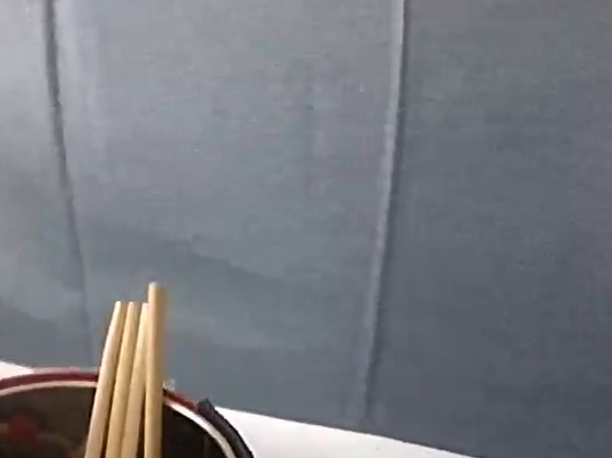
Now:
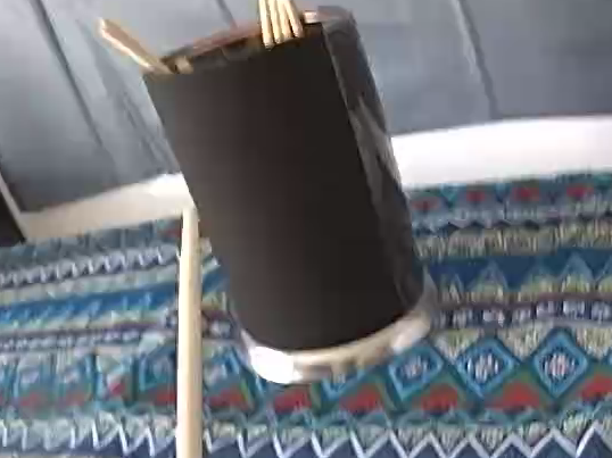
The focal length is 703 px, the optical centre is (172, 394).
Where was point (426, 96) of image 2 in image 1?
[287, 385]
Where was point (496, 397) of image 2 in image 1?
out of view
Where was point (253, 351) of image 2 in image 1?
out of view
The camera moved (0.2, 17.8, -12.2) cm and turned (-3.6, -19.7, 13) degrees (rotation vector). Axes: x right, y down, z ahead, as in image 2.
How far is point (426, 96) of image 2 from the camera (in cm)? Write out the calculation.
Same point in image 1: (287, 385)
Lens distortion: too large to triangulate
Depth ~ 52.0 cm
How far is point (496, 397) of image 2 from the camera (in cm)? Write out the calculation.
Same point in image 1: out of view, so can't triangulate
Depth ~ 28.3 cm
